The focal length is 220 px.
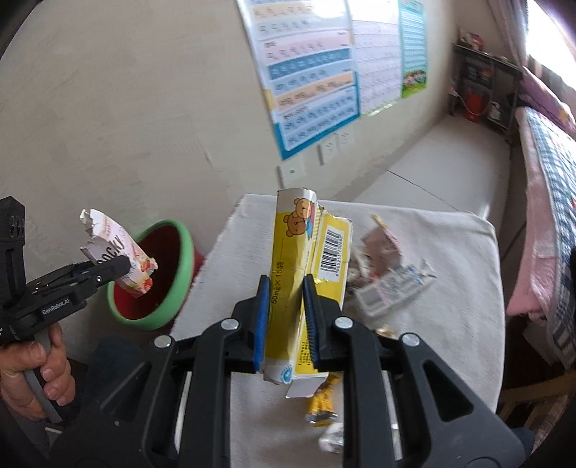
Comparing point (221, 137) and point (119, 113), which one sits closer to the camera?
point (119, 113)

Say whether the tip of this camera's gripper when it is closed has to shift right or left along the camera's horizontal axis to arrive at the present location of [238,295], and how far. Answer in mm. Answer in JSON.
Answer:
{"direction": "left", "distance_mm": 78}

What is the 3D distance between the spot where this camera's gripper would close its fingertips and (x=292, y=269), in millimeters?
22

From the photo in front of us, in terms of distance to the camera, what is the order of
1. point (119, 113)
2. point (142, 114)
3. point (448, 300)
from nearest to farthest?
point (448, 300) → point (119, 113) → point (142, 114)

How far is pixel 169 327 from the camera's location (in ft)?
1.085

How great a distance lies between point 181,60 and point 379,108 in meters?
0.796

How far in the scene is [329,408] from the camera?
19.5 cm

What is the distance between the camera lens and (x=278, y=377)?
0.099 metres

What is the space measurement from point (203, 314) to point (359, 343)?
0.317 metres

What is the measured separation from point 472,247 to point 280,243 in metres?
0.371

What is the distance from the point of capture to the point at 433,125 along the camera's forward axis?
1328 millimetres

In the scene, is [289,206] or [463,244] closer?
[289,206]

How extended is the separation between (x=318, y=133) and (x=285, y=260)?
643 mm

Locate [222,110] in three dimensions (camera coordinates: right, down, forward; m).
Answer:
(-0.145, -0.263, 0.440)

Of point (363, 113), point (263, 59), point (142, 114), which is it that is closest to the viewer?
point (142, 114)

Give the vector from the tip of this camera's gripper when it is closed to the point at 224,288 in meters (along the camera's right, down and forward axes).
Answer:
(-0.103, 0.066, 0.215)

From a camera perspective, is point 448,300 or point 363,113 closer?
point 448,300

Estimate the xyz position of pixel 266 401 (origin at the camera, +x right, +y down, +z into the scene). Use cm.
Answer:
(-2.6, 23.0, 22.2)

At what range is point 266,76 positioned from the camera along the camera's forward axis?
45.1 centimetres

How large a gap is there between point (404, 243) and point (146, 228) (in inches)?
21.84

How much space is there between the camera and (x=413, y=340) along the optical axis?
60mm

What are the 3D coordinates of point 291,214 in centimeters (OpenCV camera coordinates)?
(0.3, -0.6, 12.3)

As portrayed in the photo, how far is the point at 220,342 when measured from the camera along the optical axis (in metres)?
0.065

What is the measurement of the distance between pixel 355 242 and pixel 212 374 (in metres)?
0.332

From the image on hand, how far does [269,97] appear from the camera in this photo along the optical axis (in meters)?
0.492

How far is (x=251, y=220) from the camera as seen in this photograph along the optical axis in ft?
1.411

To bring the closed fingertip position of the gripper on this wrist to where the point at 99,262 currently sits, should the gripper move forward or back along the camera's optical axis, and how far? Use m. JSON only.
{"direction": "forward", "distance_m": 0.020}
